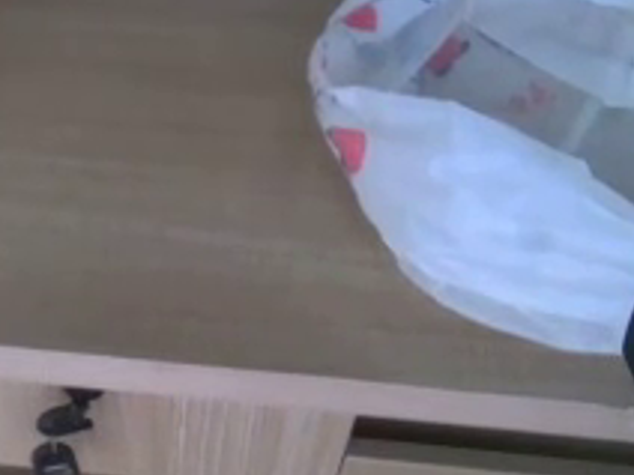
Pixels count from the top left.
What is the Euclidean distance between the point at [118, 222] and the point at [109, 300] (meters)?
0.052 m
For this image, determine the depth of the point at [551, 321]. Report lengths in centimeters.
49.4 cm
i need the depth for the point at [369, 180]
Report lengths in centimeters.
49.9 cm
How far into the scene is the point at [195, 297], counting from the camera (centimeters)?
49.9 cm
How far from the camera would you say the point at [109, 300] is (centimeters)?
48.9 cm
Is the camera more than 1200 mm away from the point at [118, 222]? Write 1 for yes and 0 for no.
0
